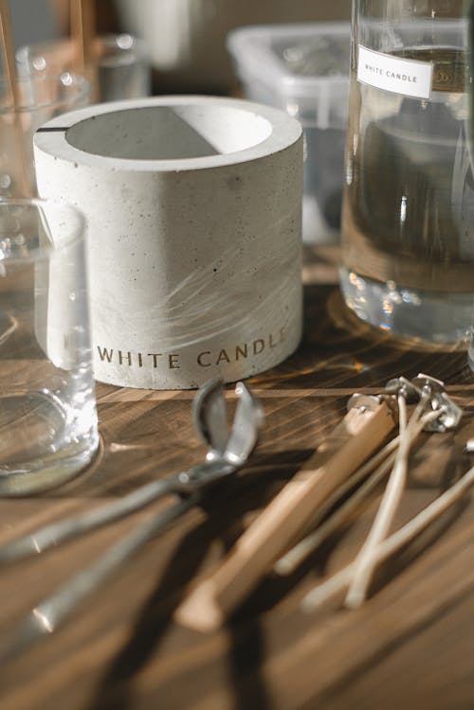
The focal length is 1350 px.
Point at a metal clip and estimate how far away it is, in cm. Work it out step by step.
Location: (438, 403)
Edge pixels: (421, 373), (452, 428)
Apparent size = √((452 - 421)² + (428 - 373)²) = 63 px
Actual size ≈ 2.2 cm
Depth = focal length × actual size / apparent size = 1350 × 2.2 / 63 = 47.1 cm
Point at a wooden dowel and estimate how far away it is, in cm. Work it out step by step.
Location: (285, 518)
Edge pixels: (189, 626), (386, 404)
Apparent size = √((386 - 189)² + (626 - 404)²) = 297 px
Actual size ≈ 9.1 cm
Depth = focal length × actual size / apparent size = 1350 × 9.1 / 297 = 41.4 cm
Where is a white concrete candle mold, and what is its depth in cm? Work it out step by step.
Location: (185, 233)
Edge pixels: (148, 99), (227, 381)
Apparent size = √((227 - 148)² + (381 - 99)²) = 293 px
Actual size ≈ 10.3 cm
Depth = focal length × actual size / apparent size = 1350 × 10.3 / 293 = 47.5 cm
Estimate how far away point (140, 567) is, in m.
0.408
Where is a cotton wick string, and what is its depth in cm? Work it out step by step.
Location: (388, 501)
Edge pixels: (352, 607), (426, 393)
Apparent size = √((426 - 352)² + (607 - 393)²) = 226 px
Actual size ≈ 7.0 cm
Depth = focal length × actual size / apparent size = 1350 × 7.0 / 226 = 41.8 cm
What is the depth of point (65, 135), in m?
0.482
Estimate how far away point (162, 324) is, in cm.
47.5
